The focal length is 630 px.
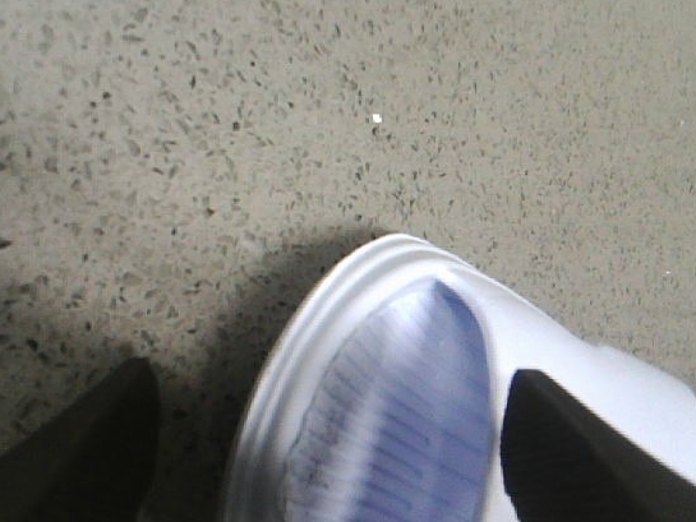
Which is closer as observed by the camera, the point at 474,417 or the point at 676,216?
the point at 474,417

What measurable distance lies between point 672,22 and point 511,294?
9.36 inches

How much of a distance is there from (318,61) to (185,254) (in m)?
0.06

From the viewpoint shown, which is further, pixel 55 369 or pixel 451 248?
pixel 451 248

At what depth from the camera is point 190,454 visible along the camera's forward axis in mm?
134

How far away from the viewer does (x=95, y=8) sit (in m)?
0.12

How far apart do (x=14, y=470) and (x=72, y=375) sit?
44 mm

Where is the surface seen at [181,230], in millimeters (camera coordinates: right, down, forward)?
(-36, -7, 134)

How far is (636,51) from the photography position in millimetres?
295

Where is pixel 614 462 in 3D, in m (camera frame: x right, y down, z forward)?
(0.035, 0.026, 0.085)

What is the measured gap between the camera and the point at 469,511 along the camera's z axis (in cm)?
13.3

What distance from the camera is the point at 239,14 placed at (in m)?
0.15

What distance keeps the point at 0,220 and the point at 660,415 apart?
0.552ft

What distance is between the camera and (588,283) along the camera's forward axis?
0.25 metres

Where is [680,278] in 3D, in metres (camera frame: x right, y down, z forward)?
(0.163, 0.008, 0.316)

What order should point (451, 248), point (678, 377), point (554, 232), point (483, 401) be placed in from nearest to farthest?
point (483, 401) < point (451, 248) < point (554, 232) < point (678, 377)

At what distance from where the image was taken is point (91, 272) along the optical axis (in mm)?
121

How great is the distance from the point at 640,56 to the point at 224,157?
23.9 cm

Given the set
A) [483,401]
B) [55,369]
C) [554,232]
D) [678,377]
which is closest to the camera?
[55,369]

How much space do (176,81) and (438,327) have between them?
0.277ft

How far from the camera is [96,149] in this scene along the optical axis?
0.402ft

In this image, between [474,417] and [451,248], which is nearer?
[474,417]

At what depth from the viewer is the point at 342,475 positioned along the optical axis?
13.6 cm
